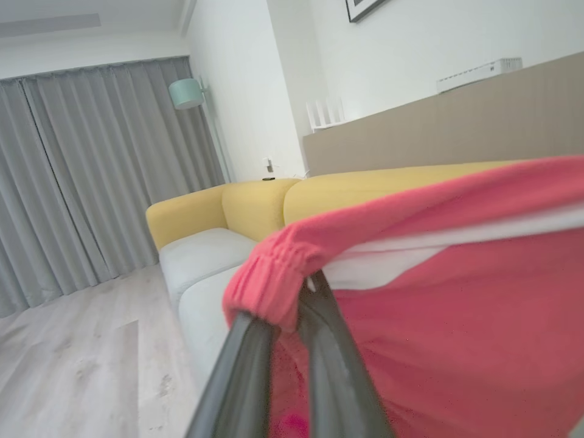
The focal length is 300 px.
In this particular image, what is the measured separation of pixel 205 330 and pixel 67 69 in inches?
118.52

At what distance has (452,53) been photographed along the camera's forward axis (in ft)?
3.625

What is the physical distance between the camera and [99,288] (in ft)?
8.970

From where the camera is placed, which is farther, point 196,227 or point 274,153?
point 196,227

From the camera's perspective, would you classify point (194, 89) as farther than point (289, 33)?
Yes

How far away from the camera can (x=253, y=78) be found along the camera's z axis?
78.58 inches

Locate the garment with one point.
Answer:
[476,317]

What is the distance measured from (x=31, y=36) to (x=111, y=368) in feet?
9.326

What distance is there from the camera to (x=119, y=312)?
6.820 ft

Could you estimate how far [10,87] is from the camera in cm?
250.8

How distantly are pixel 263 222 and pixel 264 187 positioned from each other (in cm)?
21.8

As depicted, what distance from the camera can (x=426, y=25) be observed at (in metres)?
1.165

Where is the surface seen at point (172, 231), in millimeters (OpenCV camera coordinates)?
(-987, 104, 2438)

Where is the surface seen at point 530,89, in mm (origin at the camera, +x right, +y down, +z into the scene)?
(586, -319, 728)

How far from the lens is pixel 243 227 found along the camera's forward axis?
2.099 metres

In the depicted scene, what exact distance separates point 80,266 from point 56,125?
1.351m

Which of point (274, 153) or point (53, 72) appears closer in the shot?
point (274, 153)

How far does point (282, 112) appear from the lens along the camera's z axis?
1798mm
